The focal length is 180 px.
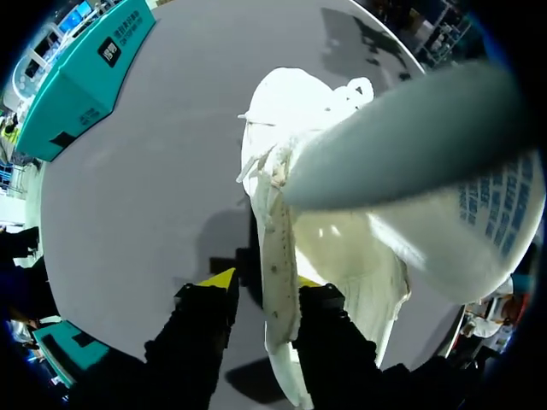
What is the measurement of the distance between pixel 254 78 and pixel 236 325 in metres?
0.286

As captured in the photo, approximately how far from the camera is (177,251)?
165 mm

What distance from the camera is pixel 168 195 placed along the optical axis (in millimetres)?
172

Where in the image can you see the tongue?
[410, 128]

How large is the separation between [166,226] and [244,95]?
17.1cm

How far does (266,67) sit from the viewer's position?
0.189 meters

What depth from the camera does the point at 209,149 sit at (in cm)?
17.6

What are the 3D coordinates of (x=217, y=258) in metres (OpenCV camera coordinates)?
(-0.047, 0.053, 0.165)

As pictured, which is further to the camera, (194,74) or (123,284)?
(194,74)

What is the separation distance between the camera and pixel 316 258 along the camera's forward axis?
0.525ft

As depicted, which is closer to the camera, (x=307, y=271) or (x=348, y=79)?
(x=307, y=271)

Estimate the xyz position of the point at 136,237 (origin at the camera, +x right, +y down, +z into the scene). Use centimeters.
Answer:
(-15.1, 4.0, 16.7)

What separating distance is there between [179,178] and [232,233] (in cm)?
8.1

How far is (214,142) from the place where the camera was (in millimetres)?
177

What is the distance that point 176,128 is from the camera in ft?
0.590

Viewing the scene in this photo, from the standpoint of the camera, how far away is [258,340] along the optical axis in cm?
15.4

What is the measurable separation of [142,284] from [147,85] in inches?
11.18
